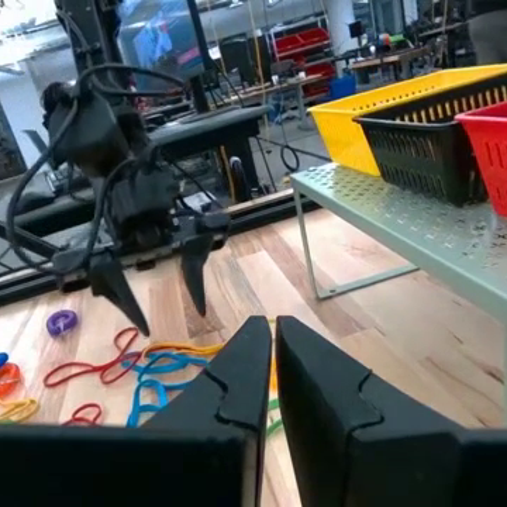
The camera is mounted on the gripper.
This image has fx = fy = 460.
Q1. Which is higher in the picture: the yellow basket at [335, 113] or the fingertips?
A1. The yellow basket at [335, 113].

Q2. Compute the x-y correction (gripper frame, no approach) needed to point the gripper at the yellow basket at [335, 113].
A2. Right 76mm, up 35mm.

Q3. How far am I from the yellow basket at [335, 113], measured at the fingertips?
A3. Approximately 310mm.

